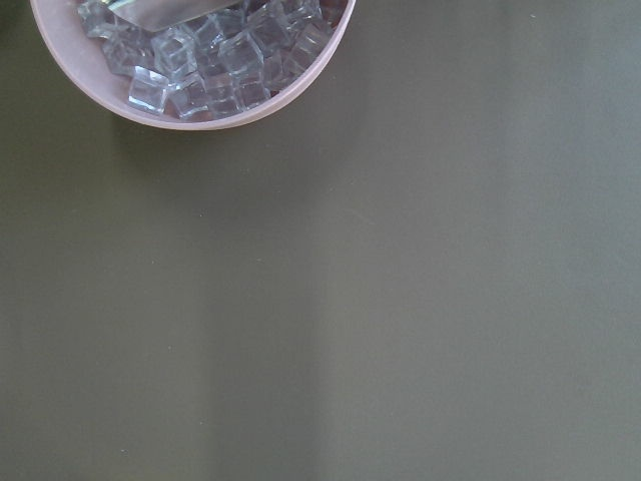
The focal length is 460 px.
distance from camera to the point at (410,276)? Give it in centimetres. Tell me briefly.
Answer: About 34.5 cm from the camera.
distance from camera to the point at (494,270)? Give it in centimetres. Tell me briefly.
Answer: About 33.8 cm from the camera.
distance from camera to the point at (600,112)? Give it in centimetres. Tell me briefly.
Answer: About 32.6 cm from the camera.
distance from camera to the point at (161,108)? Give it in centimetres. Tell me briefly.
Answer: About 30.3 cm from the camera.
